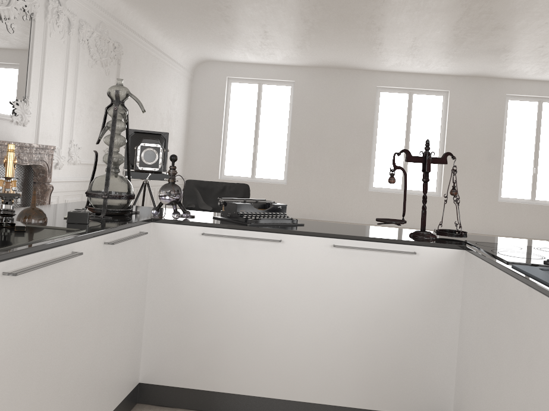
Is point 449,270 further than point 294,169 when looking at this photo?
No

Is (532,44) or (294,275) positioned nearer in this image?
(294,275)

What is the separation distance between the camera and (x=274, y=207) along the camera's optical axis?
9.07 ft

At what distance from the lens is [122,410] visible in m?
2.40

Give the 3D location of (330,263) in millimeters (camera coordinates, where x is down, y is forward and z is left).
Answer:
(266, 2441, -258)

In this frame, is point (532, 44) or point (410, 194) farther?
point (410, 194)

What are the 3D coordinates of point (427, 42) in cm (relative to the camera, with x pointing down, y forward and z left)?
(-311, 978, -292)

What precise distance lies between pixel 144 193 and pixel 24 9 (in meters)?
2.59

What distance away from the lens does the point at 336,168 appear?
13.1 meters

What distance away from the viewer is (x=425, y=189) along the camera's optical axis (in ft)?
8.46

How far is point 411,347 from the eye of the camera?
2423mm

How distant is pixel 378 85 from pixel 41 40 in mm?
8420

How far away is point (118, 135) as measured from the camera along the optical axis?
8.22ft

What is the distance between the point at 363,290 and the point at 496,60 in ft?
32.7

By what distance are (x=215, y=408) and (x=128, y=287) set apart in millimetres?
736

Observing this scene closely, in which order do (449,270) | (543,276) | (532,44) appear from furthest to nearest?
1. (532,44)
2. (449,270)
3. (543,276)

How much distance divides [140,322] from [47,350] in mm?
827

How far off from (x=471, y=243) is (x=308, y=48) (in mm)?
9374

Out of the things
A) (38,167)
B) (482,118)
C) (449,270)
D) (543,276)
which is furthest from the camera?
(482,118)

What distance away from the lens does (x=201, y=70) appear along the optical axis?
43.7 feet

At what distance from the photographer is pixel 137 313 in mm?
2445

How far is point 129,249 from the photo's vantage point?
89.3 inches

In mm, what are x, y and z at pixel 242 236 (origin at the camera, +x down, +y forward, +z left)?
(144, 2477, 147)
